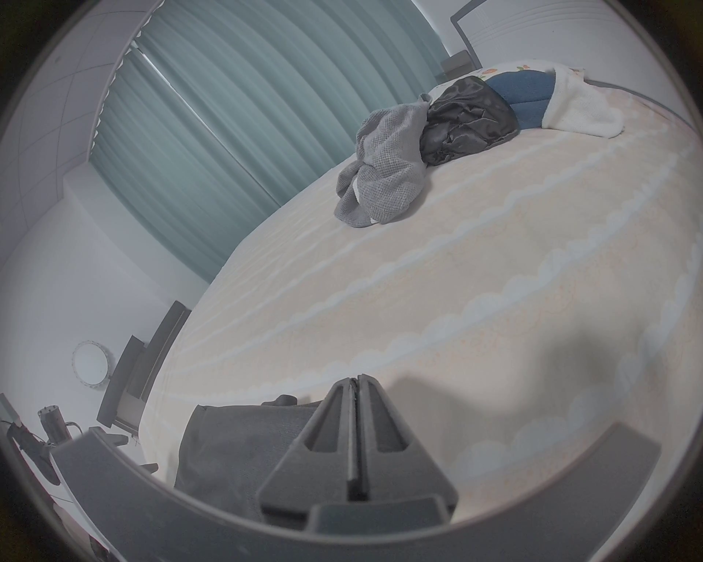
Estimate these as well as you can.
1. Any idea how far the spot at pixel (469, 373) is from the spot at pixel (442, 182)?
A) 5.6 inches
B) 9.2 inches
B) 9.2 inches
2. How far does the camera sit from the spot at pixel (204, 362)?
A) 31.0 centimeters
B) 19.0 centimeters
A) 31.0 centimeters
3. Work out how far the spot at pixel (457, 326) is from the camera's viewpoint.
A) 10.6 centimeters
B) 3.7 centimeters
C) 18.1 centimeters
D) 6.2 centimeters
A) 10.6 centimeters
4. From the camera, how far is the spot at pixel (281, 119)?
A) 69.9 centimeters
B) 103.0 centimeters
B) 103.0 centimeters
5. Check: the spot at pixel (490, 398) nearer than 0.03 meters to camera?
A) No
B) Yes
A) No
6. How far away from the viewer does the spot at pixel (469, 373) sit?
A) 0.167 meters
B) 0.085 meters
B) 0.085 meters
